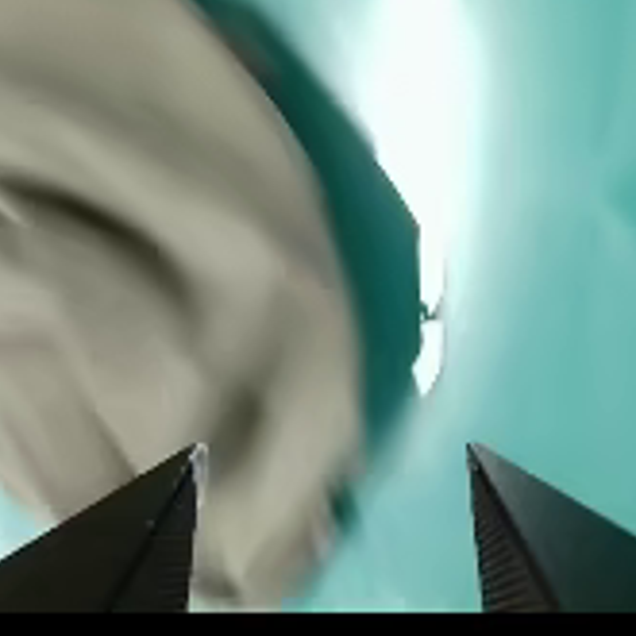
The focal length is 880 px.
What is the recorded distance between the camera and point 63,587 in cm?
10.9

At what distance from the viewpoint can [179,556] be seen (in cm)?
15.0

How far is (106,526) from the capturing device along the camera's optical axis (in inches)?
5.01

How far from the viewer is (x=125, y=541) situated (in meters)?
0.124

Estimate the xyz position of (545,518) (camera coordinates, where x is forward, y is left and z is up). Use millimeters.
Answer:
(130, -33, -29)

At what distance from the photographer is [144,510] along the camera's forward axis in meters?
0.134

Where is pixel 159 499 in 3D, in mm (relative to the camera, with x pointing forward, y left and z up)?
(139, 25, -29)

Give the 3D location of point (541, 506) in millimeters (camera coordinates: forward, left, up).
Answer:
(134, -34, -29)

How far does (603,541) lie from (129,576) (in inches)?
2.59

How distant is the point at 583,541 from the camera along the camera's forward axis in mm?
121

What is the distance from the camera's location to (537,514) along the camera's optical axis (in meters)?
0.131

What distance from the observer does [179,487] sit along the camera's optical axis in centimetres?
14.7

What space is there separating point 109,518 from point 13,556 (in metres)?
0.017

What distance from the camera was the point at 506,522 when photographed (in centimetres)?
13.8
